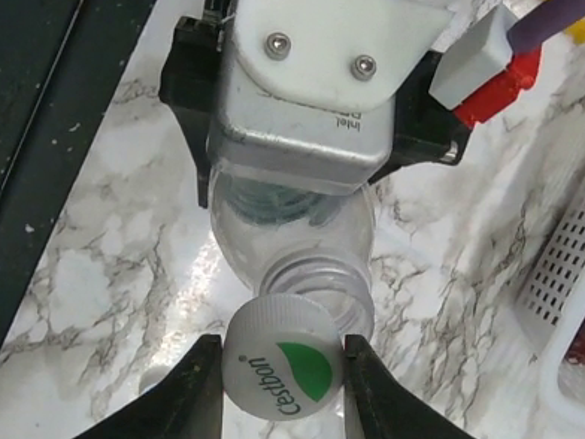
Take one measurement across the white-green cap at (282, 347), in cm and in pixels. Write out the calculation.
Physical span ~ 3.4 cm
Opposite edges: (282, 293), (282, 420)
Apparent span = 420 - 293 = 127 px
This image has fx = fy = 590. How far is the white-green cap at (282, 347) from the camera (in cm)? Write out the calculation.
Depth = focal length * physical span / apparent span = 590 * 3.4 / 127 = 15.8 cm
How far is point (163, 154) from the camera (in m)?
0.375
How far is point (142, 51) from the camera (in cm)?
35.5
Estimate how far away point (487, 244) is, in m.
0.445
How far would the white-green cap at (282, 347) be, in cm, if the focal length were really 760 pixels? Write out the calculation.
Depth = focal length * physical span / apparent span = 760 * 3.4 / 127 = 20.3 cm
